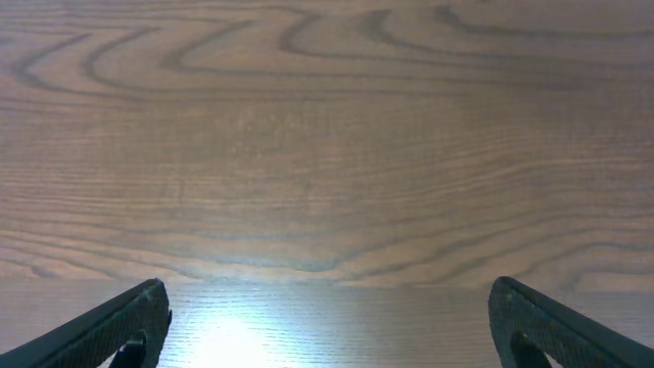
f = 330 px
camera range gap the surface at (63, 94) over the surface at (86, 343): 12.9 inches
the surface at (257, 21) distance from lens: 14.5 inches
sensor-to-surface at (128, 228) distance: 14.4 inches
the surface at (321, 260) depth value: 13.3 inches
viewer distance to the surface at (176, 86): 14.7 inches
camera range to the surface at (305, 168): 13.7 inches
